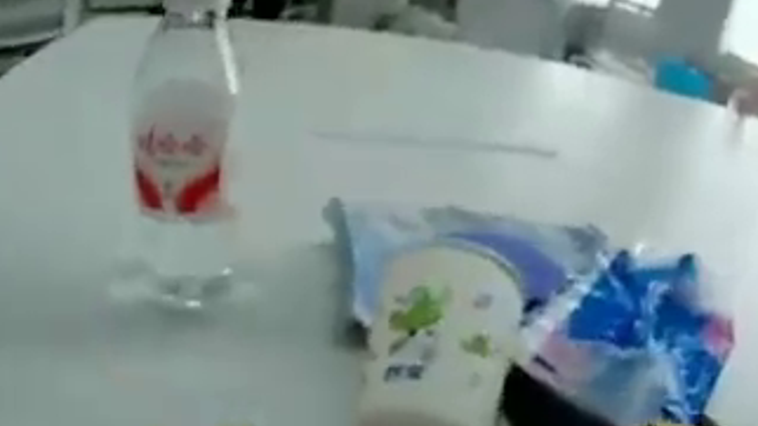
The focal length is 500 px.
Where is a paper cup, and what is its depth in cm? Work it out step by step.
Location: (448, 311)
Opposite edges: (370, 328), (507, 362)
Span in pixels = sqrt((507 - 370)^2 + (362 - 328)^2) = 141 px
Real span: about 5.8 cm
Distance = focal length * real span / span in pixels = 500 * 5.8 / 141 = 20.6 cm
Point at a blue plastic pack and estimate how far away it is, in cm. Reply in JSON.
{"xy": [632, 342], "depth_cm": 21.0}
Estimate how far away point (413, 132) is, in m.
0.545
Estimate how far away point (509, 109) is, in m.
0.705
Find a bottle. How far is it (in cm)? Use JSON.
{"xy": [187, 71], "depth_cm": 18.8}
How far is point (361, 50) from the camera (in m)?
0.842
